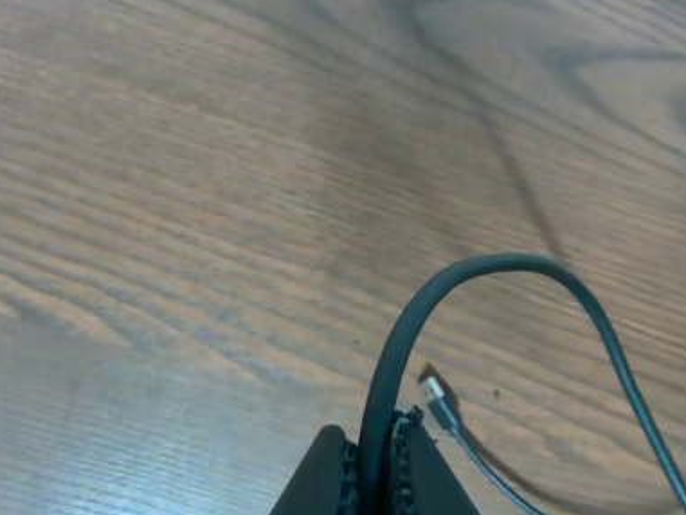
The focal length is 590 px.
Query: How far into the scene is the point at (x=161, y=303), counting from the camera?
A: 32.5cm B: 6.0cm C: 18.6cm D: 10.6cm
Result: A
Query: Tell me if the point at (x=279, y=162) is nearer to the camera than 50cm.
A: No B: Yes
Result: B
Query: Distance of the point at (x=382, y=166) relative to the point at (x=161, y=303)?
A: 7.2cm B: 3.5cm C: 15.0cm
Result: C
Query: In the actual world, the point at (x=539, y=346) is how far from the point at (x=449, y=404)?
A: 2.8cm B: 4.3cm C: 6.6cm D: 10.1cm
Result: C
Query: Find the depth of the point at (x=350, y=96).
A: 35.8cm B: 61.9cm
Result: A
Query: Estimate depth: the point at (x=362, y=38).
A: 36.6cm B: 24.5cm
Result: A
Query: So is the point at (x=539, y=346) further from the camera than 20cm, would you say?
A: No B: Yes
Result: B
